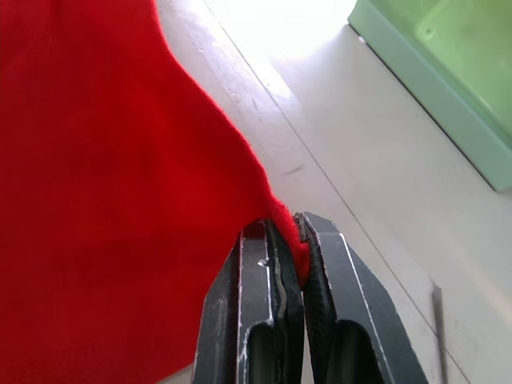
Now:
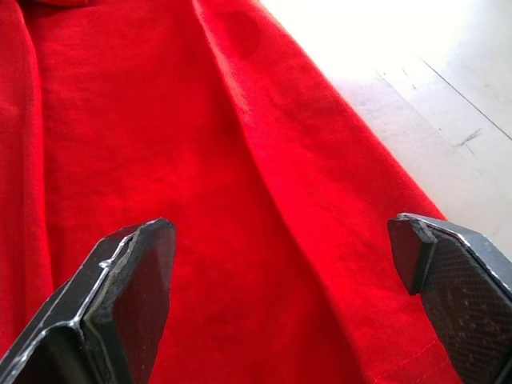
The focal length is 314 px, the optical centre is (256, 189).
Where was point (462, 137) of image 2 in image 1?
[290, 167]
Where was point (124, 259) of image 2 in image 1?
on the gripper
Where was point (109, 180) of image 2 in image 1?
out of view
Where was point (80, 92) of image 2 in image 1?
out of view
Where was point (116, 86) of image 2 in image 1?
out of view
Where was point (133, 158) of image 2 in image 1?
out of view
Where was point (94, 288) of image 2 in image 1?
on the gripper
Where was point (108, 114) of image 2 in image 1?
out of view
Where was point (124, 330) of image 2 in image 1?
on the gripper
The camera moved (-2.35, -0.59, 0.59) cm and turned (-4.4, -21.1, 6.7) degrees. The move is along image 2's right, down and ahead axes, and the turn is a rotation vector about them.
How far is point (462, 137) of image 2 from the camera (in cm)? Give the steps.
Same point in image 1: (290, 167)
Lens distortion: small
Without the rotation = (290, 167) rotated by (4.4, 21.1, -6.7) degrees = (414, 127)
Shift in x = 414 - 462 = -48 px
Pixels from centre = 414 - 256 = 158 px
Depth = (focal length * move right - pixels from centre * move ahead) / shift = (314 * (-2.35) - 158 * 0.59) / (-48) = (-737.9 - 93.22) / (-48) = -831.12 / (-48) = 17.3 cm
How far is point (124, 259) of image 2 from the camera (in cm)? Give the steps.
Same point in image 1: it moves with the camera, so can't triangulate
Depth by eye ~ 6.7 cm
